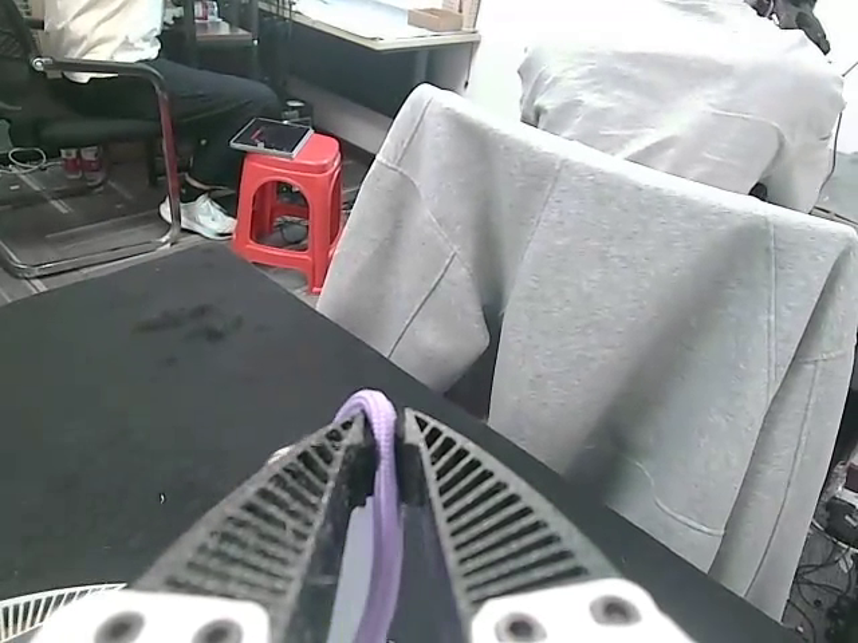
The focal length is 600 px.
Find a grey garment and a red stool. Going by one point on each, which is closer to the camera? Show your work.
Grey garment: at (602, 307), depth ~ 61.6 cm
Red stool: at (284, 168), depth ~ 179.5 cm
Compare the depths: 61.6 < 179.5
Answer: grey garment
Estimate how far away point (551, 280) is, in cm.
63.5
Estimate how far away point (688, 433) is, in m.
0.643
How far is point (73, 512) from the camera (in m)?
0.468
